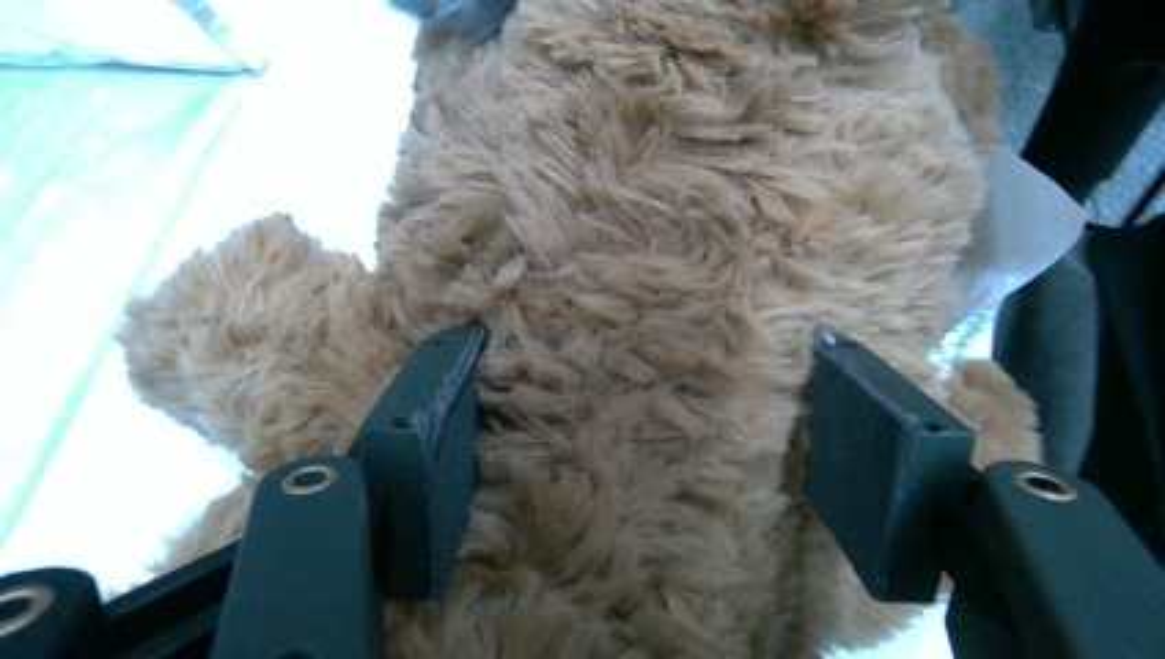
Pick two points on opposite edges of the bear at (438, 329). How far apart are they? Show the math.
Real span ~ 15.9 cm
Endpoints: (125, 329), (943, 329)
Apparent span = 943 - 125 = 818 px
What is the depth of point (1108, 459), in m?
0.246
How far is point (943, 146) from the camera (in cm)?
11.4
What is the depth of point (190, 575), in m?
0.062
